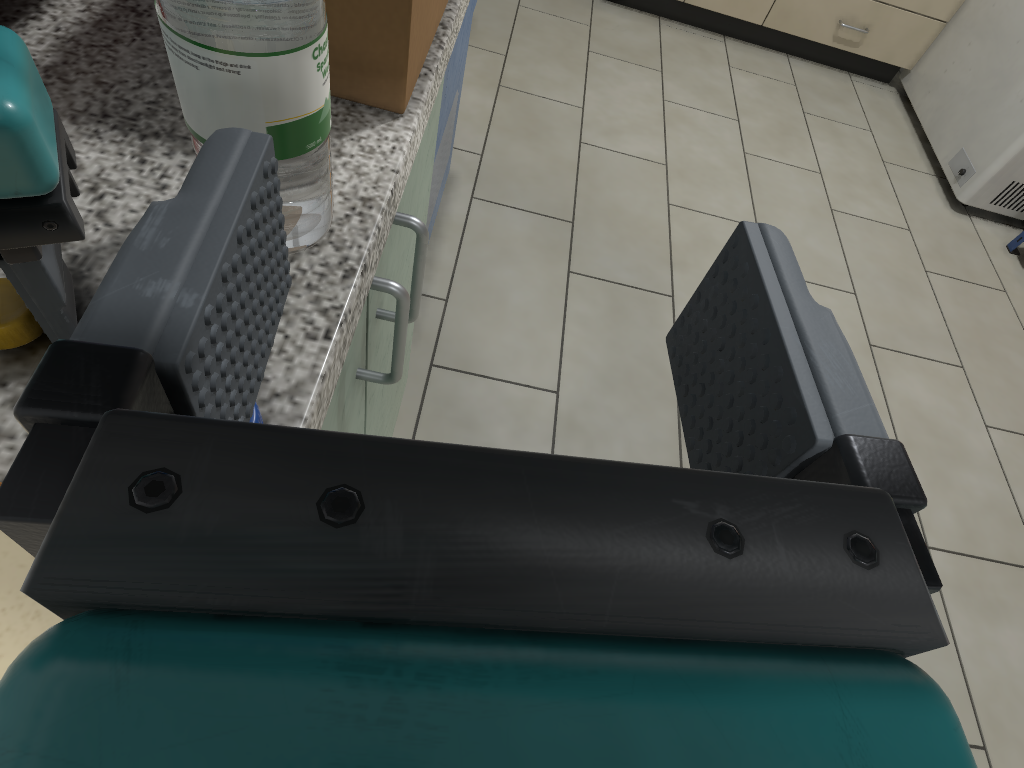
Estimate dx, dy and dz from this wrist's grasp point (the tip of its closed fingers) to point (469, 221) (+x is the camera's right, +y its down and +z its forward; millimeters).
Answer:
(-115, -419, 1528)

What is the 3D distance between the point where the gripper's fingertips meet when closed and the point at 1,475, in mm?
234

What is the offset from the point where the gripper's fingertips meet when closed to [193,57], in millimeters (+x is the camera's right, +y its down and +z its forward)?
(-122, -99, 105)

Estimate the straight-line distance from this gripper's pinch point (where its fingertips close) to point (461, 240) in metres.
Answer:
1.532

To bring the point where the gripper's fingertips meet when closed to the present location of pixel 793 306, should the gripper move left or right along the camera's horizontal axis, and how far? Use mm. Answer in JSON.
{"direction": "right", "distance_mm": 52}

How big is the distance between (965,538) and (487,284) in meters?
1.298

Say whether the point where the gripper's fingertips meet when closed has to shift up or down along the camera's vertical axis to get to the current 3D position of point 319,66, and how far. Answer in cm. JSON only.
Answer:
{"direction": "up", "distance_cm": 10.7}

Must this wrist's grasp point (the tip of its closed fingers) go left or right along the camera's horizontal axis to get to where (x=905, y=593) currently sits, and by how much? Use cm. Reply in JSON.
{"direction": "right", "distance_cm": 4.8}

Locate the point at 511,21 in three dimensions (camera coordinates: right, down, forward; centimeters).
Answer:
(-0.2, -139.3, 231.3)

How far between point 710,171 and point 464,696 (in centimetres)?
222.7

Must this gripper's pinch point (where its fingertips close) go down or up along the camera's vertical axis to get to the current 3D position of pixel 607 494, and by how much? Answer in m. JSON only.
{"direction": "down", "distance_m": 0.041}

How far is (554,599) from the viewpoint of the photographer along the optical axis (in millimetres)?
61

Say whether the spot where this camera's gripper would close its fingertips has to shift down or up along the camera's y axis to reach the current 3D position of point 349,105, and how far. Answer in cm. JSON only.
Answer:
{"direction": "up", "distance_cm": 16.0}

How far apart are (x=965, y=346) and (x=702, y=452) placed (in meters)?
2.153

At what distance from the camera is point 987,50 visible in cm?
221.2

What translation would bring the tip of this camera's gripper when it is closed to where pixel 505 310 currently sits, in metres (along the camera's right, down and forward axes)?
(-0.014, -0.156, 1.380)

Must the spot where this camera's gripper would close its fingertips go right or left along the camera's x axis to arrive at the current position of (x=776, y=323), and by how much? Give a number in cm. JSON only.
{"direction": "right", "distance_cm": 4.8}

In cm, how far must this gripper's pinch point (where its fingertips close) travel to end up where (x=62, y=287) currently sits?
22.3

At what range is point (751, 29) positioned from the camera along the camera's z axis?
2.612m

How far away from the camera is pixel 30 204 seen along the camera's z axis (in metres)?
0.204
